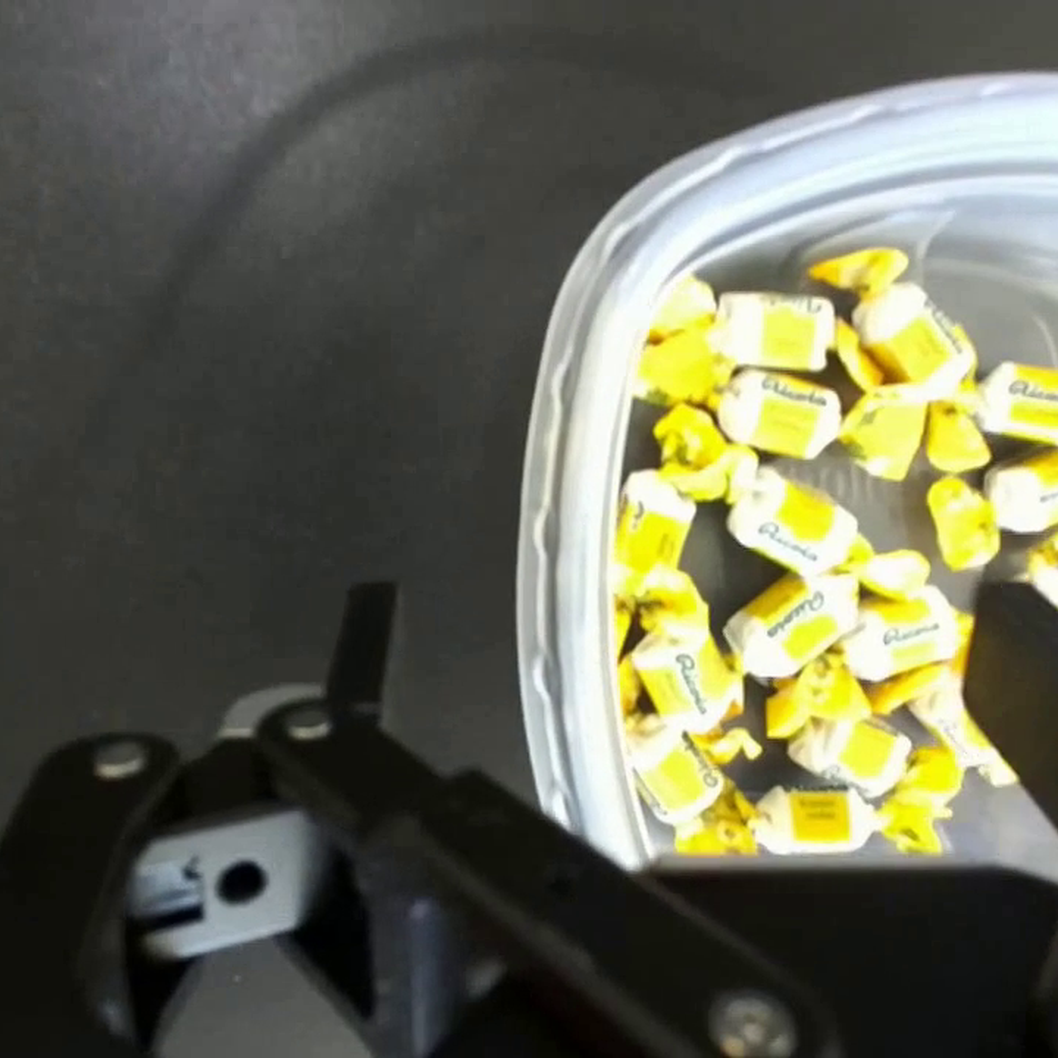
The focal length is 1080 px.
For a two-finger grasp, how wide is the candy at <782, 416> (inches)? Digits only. 0.6
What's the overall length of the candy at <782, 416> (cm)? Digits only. 2.5
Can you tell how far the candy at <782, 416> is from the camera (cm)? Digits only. 21.3
